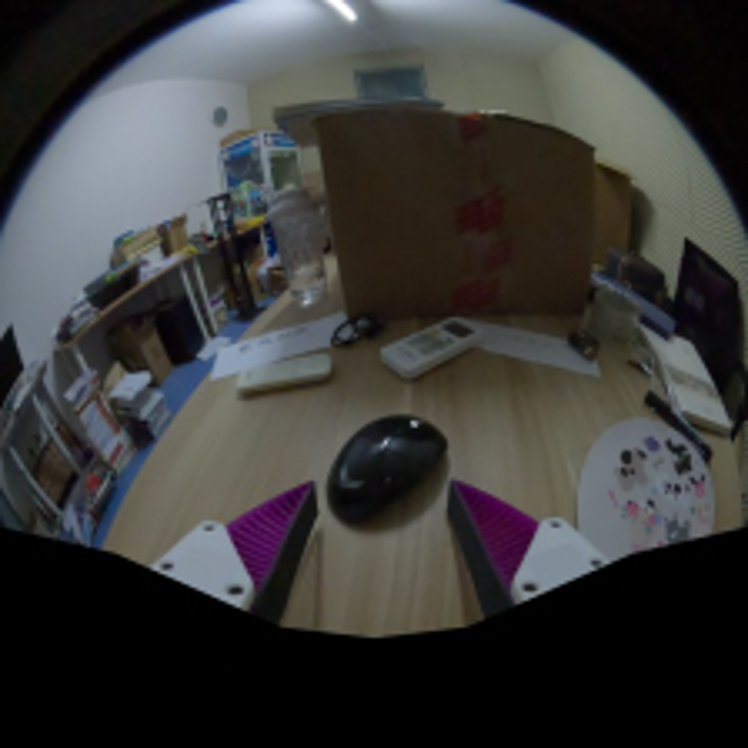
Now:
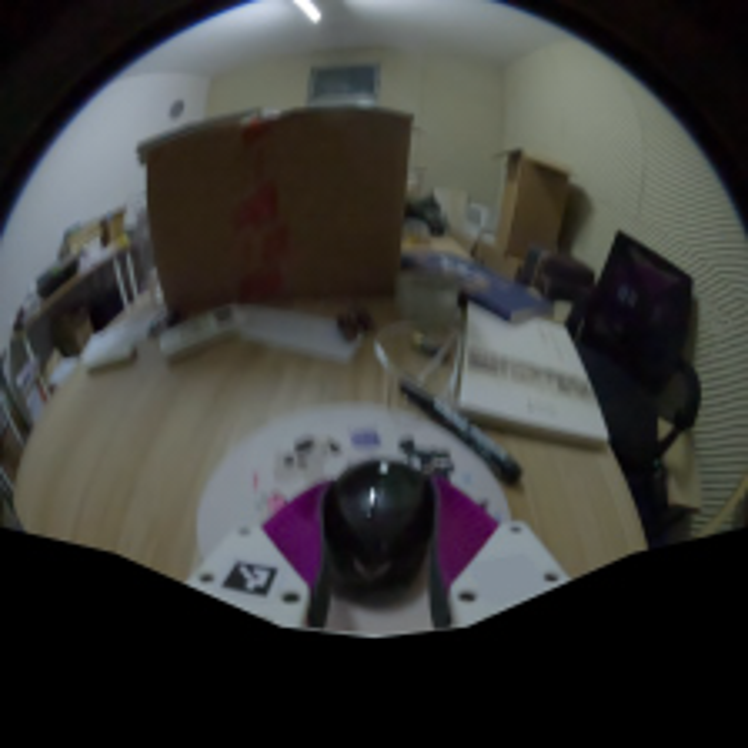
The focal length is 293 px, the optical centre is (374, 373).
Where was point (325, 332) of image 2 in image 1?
[563, 349]
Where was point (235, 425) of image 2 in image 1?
[561, 451]
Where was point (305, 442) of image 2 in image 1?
[625, 455]
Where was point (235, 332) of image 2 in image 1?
[475, 347]
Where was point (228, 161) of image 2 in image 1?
[448, 153]
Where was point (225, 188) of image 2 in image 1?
[446, 182]
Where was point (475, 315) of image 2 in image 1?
[648, 333]
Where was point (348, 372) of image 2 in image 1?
[609, 389]
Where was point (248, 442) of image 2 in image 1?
[588, 465]
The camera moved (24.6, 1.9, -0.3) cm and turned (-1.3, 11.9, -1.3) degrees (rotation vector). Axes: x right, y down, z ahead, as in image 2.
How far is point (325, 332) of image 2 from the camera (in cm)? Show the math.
Match in image 1: (563, 349)
Lens distortion: too large to triangulate
Depth ≈ 38.1 cm
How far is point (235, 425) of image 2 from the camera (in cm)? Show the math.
Match in image 1: (561, 451)
Lens distortion: too large to triangulate
Depth ≈ 24.7 cm
